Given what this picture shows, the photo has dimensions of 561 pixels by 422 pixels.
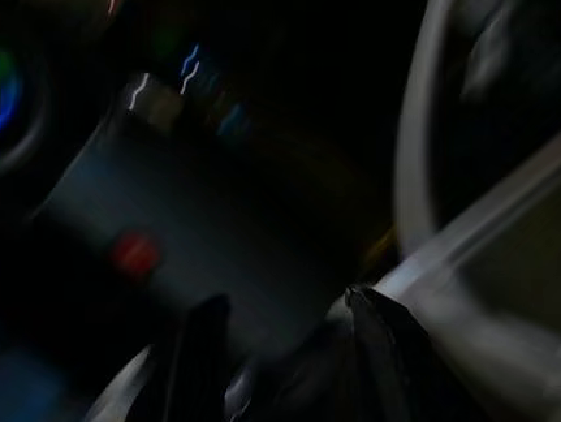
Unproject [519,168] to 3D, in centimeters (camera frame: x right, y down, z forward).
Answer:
(17.6, -3.1, 40.4)

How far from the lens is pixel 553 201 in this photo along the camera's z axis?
1.289ft

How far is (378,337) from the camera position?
90 millimetres

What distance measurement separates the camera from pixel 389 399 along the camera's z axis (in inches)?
3.08

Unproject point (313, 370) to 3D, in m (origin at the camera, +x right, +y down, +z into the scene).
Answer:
(0.026, 0.129, 0.427)

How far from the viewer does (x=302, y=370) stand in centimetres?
43.9

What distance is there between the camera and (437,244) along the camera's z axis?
1.377 feet

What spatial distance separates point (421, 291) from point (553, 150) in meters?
0.138

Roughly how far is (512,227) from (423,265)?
69 mm

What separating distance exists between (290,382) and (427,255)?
15.1 centimetres

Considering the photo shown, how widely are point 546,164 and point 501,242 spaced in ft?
0.207

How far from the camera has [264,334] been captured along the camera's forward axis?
17.54 inches

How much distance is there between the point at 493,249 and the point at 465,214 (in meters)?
0.034

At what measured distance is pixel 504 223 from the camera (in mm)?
401

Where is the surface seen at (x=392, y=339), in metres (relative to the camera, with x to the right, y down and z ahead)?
(0.018, 0.021, 0.086)

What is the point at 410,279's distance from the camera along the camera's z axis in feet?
1.382

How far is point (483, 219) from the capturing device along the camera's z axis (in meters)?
0.407
